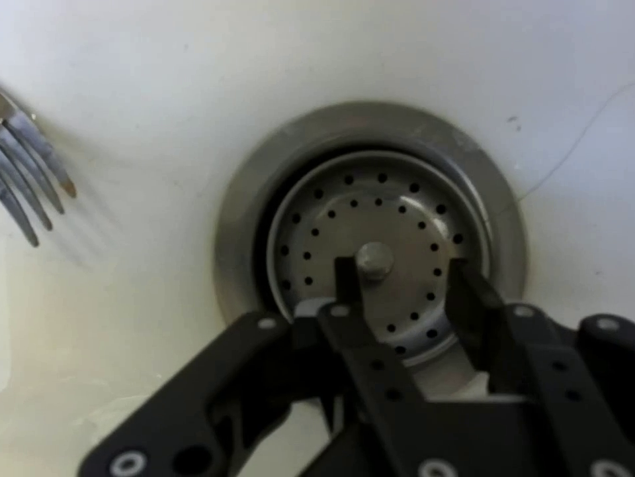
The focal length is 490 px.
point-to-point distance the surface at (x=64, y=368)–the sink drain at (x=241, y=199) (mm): 85
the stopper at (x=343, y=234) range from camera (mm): 178
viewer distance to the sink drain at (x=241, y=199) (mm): 172
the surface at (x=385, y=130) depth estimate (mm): 172
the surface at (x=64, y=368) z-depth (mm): 168
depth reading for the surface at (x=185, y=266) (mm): 170
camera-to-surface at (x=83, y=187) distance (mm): 169
